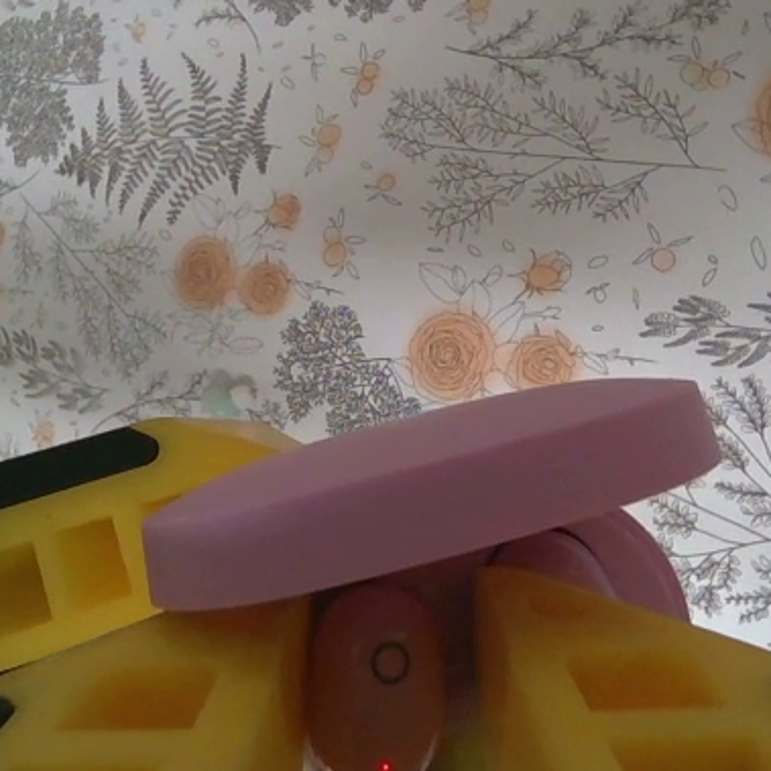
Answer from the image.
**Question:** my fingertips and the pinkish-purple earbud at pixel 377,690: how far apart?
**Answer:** 1.3 cm.

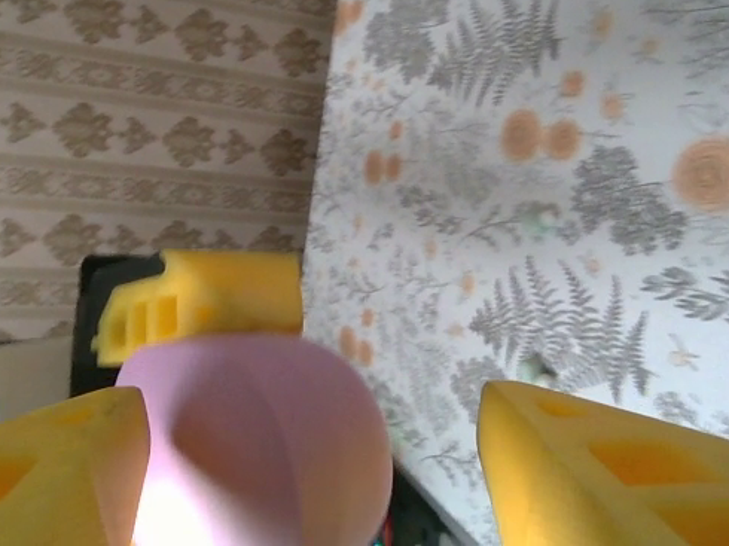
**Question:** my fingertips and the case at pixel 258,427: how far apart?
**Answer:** 1.1 cm.

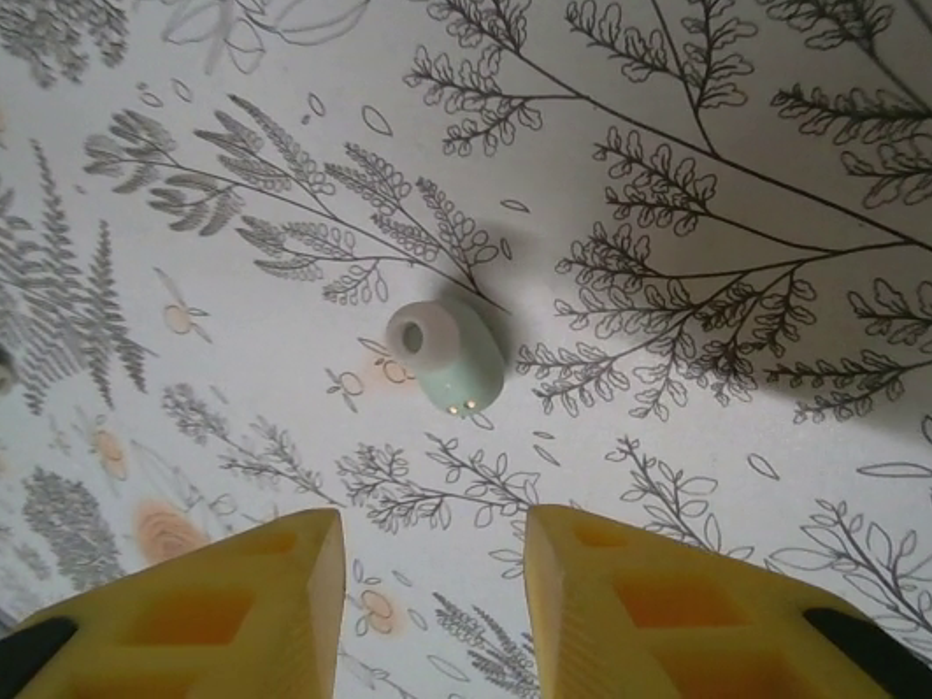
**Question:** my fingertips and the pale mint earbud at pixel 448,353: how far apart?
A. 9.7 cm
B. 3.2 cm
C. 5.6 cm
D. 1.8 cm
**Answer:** B.

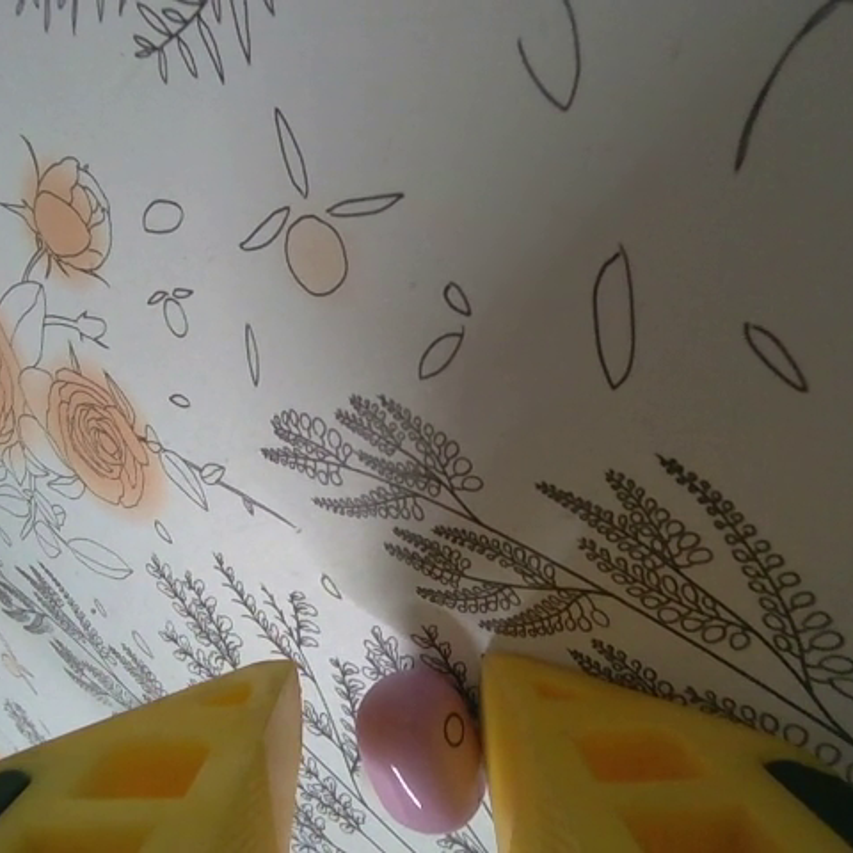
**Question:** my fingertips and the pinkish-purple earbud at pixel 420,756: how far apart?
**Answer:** 0.9 cm.

